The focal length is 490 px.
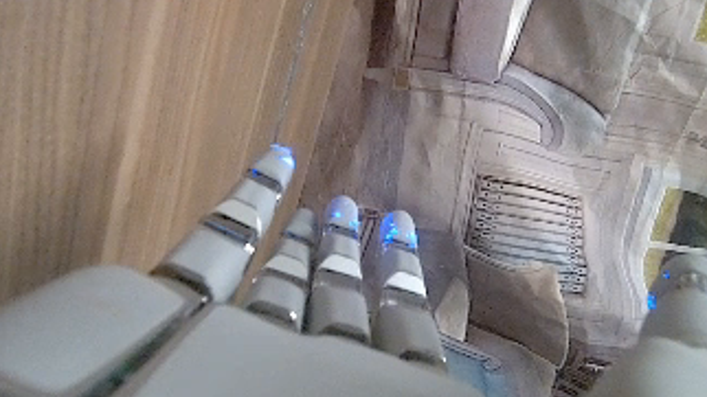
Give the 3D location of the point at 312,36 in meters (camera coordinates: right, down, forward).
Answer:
(-0.038, -0.149, 0.501)

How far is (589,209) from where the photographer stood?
701mm

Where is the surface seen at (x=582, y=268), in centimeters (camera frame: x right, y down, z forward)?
(33.0, 9.3, 67.3)

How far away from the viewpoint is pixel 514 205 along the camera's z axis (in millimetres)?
656

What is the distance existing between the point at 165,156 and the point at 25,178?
9.6cm

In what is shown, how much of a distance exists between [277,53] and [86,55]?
0.768 ft

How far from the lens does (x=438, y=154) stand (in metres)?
0.662

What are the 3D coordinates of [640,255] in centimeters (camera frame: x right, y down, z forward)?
(43.9, 8.0, 71.2)

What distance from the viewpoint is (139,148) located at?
23.4cm

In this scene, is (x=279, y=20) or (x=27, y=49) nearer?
(x=27, y=49)

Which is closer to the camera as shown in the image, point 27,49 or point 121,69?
point 27,49

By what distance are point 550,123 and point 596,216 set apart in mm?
146

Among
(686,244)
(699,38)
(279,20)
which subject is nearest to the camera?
(279,20)

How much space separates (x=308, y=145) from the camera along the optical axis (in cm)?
66.5

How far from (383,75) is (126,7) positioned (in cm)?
51.1

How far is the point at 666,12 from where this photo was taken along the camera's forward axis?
2.011 feet

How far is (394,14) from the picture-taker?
0.665 meters

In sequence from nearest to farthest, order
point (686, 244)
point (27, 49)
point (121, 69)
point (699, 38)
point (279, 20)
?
point (27, 49) < point (121, 69) < point (279, 20) < point (699, 38) < point (686, 244)

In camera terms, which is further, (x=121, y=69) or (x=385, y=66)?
(x=385, y=66)

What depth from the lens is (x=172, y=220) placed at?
294 millimetres

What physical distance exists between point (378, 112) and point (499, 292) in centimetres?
29.9

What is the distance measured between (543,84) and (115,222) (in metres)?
0.614

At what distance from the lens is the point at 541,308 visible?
0.685 metres
